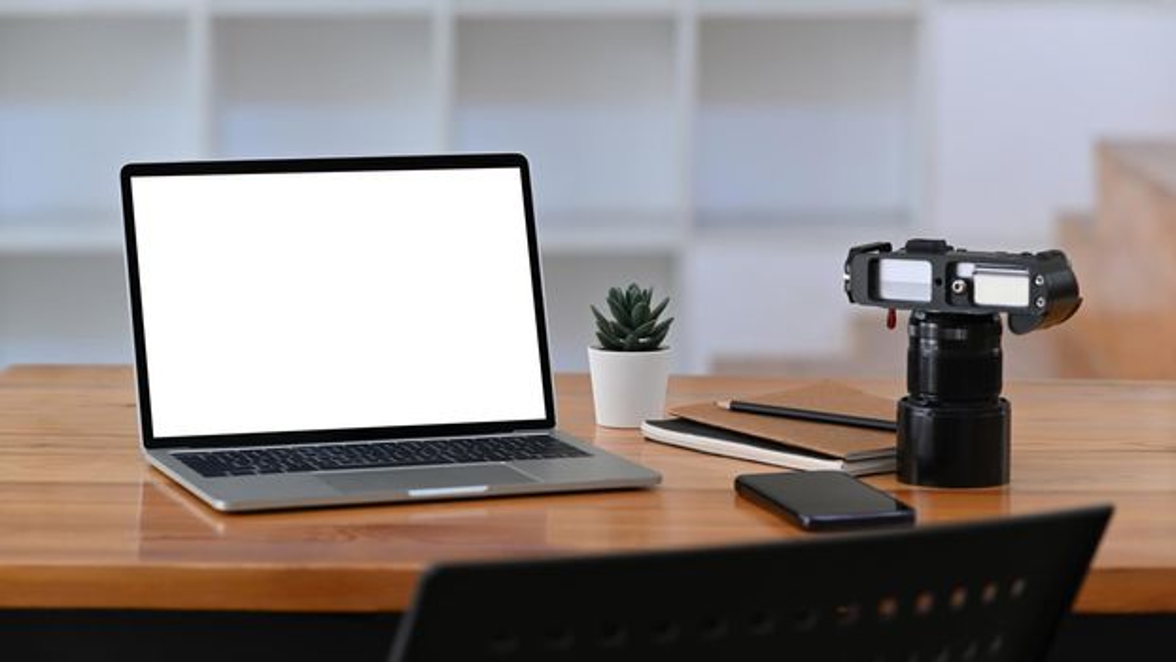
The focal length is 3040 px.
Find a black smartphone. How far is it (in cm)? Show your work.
Location: (823, 500)
Opposite edges: (736, 485), (914, 515)
Apparent span = √((914 - 736)² + (515 - 485)²) = 181 px
Physical span ≈ 11.0 cm
Distance from the camera = focal length · physical span / apparent span = 3040 · 11.0 / 181 = 184.8 cm
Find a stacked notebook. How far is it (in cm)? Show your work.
Location: (787, 430)
Opposite edges: (641, 426), (893, 434)
Apparent span = √((893 - 641)² + (434 - 426)²) = 252 px
Physical span ≈ 16.8 cm
Distance from the camera = focal length · physical span / apparent span = 3040 · 16.8 / 252 = 202.7 cm
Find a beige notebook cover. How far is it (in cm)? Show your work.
Location: (804, 428)
Opposite edges: (670, 411), (893, 434)
Apparent span = √((893 - 670)² + (434 - 411)²) = 224 px
Physical span ≈ 15.1 cm
Distance from the camera = focal length · physical span / apparent span = 3040 · 15.1 / 224 = 204.9 cm
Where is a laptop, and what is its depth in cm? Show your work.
Location: (348, 331)
Opposite edges: (129, 275), (658, 475)
Apparent span = √((658 - 129)² + (475 - 275)²) = 566 px
Physical span ≈ 38.1 cm
Distance from the camera = focal length · physical span / apparent span = 3040 · 38.1 / 566 = 204.6 cm
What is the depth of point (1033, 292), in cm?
189.1
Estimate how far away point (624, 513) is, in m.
1.870
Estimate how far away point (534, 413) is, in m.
2.068
